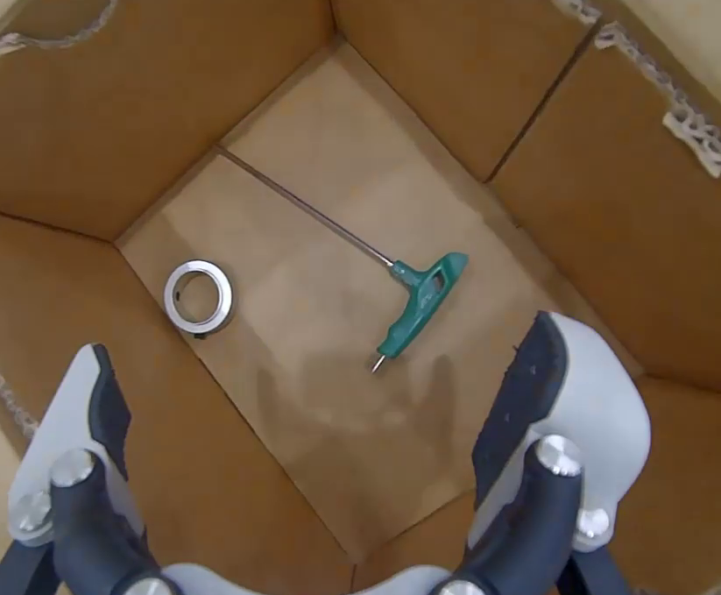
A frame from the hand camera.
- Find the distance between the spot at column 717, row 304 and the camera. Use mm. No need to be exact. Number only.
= 166
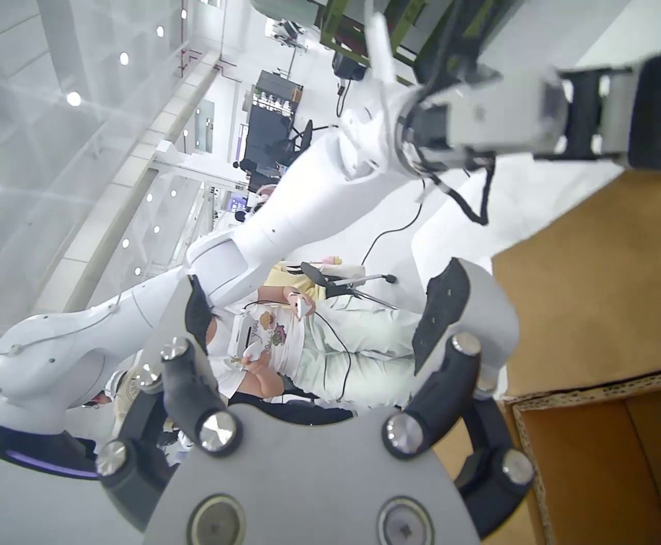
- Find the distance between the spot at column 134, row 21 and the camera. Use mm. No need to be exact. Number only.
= 3751
